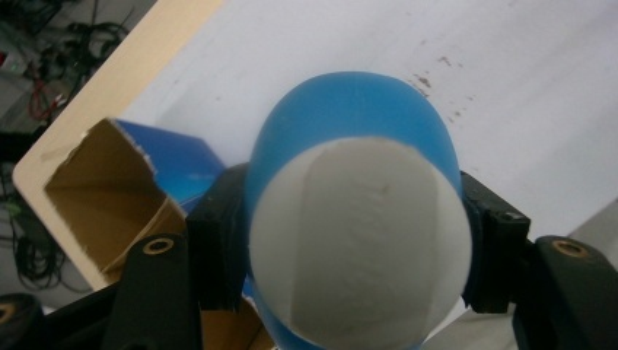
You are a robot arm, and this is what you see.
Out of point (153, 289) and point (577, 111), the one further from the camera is point (577, 111).
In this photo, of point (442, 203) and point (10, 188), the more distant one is point (10, 188).
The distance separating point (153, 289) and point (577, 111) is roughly 44.9 centimetres.
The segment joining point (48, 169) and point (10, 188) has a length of 105.7 centimetres.
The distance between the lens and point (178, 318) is 5.4 centimetres.
